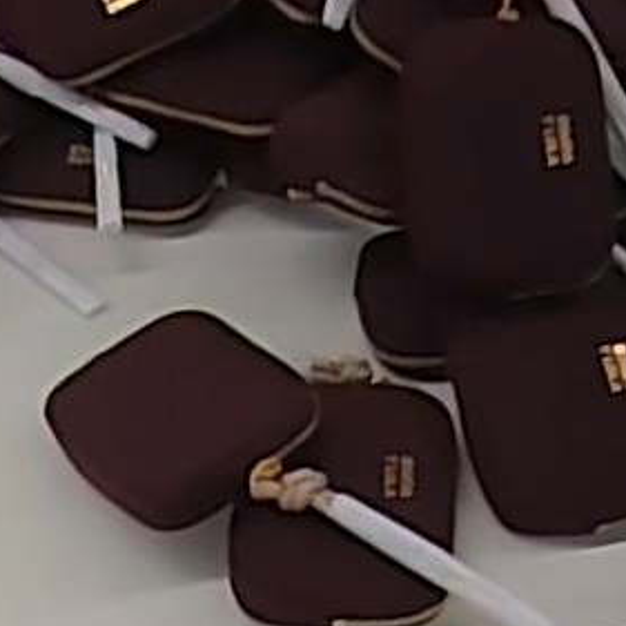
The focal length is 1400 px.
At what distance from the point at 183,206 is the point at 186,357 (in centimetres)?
14.3

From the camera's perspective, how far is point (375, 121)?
1.982 ft

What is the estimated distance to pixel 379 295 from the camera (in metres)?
0.63

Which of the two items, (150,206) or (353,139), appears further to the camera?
(150,206)

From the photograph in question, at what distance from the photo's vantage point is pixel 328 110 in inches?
24.53

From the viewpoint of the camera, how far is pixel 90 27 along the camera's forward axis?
0.69m

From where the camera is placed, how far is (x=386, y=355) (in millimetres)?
613

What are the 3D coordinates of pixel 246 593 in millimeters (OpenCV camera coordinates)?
(-25, 104, 513)

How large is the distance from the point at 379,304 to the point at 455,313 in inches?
2.31

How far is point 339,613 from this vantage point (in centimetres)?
50.5

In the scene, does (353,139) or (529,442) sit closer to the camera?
(529,442)

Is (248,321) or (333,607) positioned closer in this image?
(333,607)

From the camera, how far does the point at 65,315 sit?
649 millimetres

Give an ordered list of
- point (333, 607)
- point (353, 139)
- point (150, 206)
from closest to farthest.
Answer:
point (333, 607), point (353, 139), point (150, 206)

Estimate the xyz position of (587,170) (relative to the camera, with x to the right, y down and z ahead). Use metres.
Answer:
(0.112, -0.058, 0.572)

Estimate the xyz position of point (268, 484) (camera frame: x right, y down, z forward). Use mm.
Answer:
(-16, 63, 515)

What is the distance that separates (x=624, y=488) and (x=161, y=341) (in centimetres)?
20.2

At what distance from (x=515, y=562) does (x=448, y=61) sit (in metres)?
0.21

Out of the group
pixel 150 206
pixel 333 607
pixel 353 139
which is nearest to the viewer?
pixel 333 607

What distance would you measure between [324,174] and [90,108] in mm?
151

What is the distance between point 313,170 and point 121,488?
16.8 cm

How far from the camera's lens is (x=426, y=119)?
0.58 metres

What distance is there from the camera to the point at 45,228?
0.69 meters
